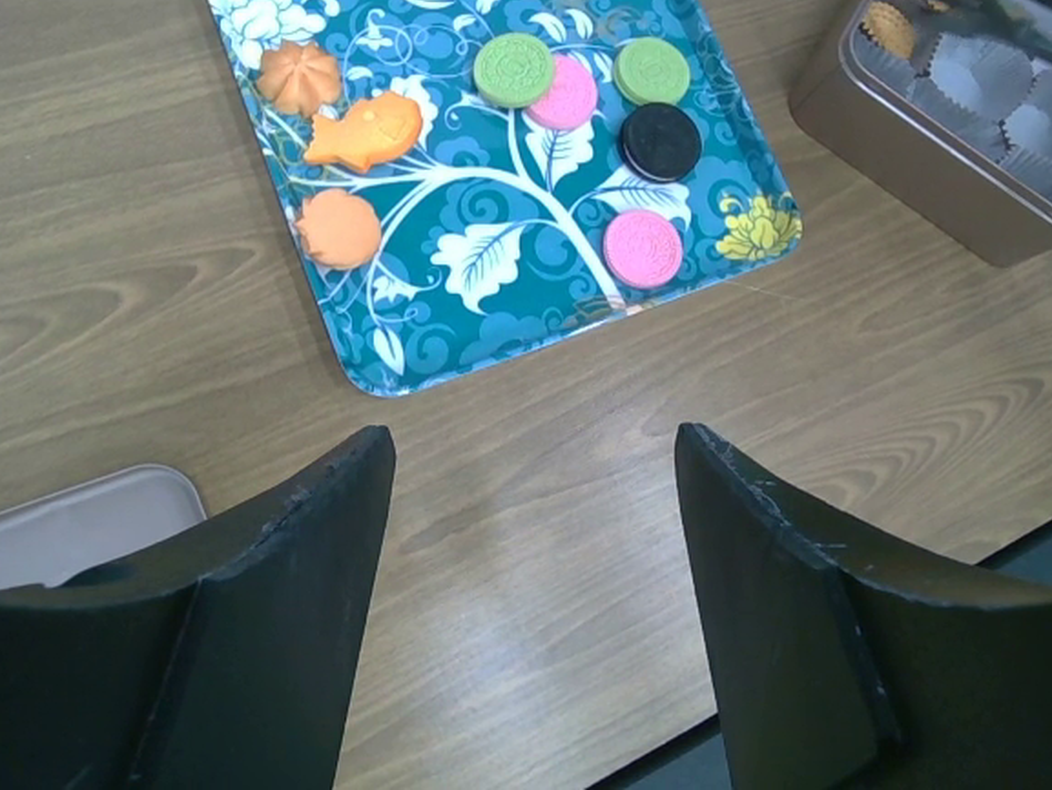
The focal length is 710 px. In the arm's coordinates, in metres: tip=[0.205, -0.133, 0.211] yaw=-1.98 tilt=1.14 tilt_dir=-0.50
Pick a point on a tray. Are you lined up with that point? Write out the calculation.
Tray: at (495, 210)
Where the gripper would land, going straight down: (454, 498)
Error right in the image ≈ 0.017 m
Error up in the image ≈ 0.149 m
Image right, in the arm's axes = (cos(yaw), sin(yaw)) = (cos(-1.98), sin(-1.98)) = (-0.398, -0.917)
Image up, in the arm's axes = (-sin(yaw), cos(yaw)) = (0.917, -0.398)
Move = error right × image right + error up × image up = 0.017 × (-0.398, -0.917) + 0.149 × (0.917, -0.398) = (0.130, -0.075) m
New position = tip + move = (0.205, -0.133) + (0.130, -0.075) = (0.335, -0.208) m
Length of the move = √(0.130² + (-0.075)²) = 0.150 m
Lined up (within 0.02 m)? 0.150 ≥ 0.02, so no
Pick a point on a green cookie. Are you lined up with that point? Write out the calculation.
Green cookie: at (516, 64)
Where the gripper would land, going straight down: (454, 498)
Error right in the image ≈ 0.026 m
Error up in the image ≈ 0.229 m
Image right, in the arm's axes = (cos(yaw), sin(yaw)) = (cos(-1.98), sin(-1.98)) = (-0.398, -0.917)
Image up, in the arm's axes = (-sin(yaw), cos(yaw)) = (0.917, -0.398)
Move = error right × image right + error up × image up = 0.026 × (-0.398, -0.917) + 0.229 × (0.917, -0.398) = (0.200, -0.115) m
New position = tip + move = (0.205, -0.133) + (0.200, -0.115) = (0.405, -0.248) m
Length of the move = √(0.200² + (-0.115)²) = 0.231 m
Lined up (within 0.02 m)? 0.231 ≥ 0.02, so no
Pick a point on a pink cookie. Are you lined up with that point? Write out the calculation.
Pink cookie: at (567, 104)
Where the gripper would land, going straight down: (454, 498)
Error right in the image ≈ 0.056 m
Error up in the image ≈ 0.214 m
Image right, in the arm's axes = (cos(yaw), sin(yaw)) = (cos(-1.98), sin(-1.98)) = (-0.398, -0.917)
Image up, in the arm's axes = (-sin(yaw), cos(yaw)) = (0.917, -0.398)
Move = error right × image right + error up × image up = 0.056 × (-0.398, -0.917) + 0.214 × (0.917, -0.398) = (0.174, -0.137) m
New position = tip + move = (0.205, -0.133) + (0.174, -0.137) = (0.379, -0.270) m
Length of the move = √(0.174² + (-0.137)²) = 0.221 m
Lined up (within 0.02 m)? 0.221 ≥ 0.02, so no
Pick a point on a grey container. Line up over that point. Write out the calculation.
Grey container: at (839, 104)
Where the gripper would land, going straight down: (454, 498)
Error right in the image ≈ 0.211 m
Error up in the image ≈ 0.221 m
Image right, in the arm's axes = (cos(yaw), sin(yaw)) = (cos(-1.98), sin(-1.98)) = (-0.398, -0.917)
Image up, in the arm's axes = (-sin(yaw), cos(yaw)) = (0.917, -0.398)
Move = error right × image right + error up × image up = 0.211 × (-0.398, -0.917) + 0.221 × (0.917, -0.398) = (0.119, -0.281) m
New position = tip + move = (0.205, -0.133) + (0.119, -0.281) = (0.324, -0.414) m
Length of the move = √(0.119² + (-0.281)²) = 0.305 m
Already lined up (within 0.02 m)? 0.305 ≥ 0.02, so no
